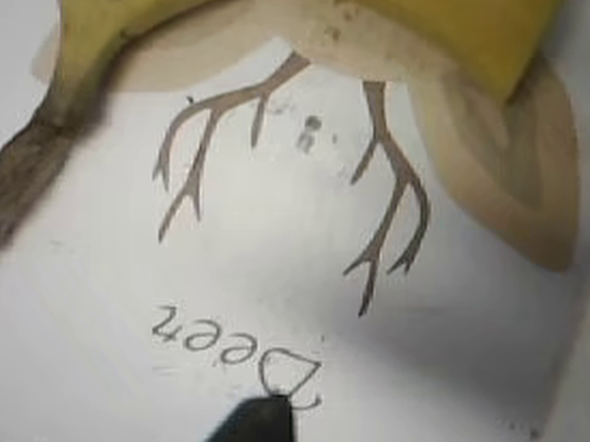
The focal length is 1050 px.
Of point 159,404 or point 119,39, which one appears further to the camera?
point 159,404

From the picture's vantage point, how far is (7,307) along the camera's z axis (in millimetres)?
273

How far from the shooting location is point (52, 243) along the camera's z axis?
0.886ft

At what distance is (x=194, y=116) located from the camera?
263 millimetres

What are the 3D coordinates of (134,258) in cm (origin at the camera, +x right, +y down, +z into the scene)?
(-3.9, 0.9, 26.8)

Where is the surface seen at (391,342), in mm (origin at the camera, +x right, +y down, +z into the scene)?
(24, 30, 261)

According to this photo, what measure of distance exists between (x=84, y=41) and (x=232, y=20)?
36 millimetres

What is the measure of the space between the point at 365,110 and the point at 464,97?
24 mm

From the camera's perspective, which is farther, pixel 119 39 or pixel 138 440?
pixel 138 440

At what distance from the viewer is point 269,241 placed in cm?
26.3

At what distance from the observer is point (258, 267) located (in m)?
0.264

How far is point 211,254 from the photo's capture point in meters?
0.265

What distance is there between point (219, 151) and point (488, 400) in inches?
3.57

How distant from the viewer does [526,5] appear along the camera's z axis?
22.5 centimetres

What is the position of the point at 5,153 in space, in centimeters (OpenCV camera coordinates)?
(-6.6, -1.6, 25.5)

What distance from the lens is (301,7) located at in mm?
257

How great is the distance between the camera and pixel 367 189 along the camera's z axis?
0.849ft

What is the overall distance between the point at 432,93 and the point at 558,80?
0.031 m

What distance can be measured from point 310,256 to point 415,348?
0.035 m

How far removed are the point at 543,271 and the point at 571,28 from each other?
6.0 cm
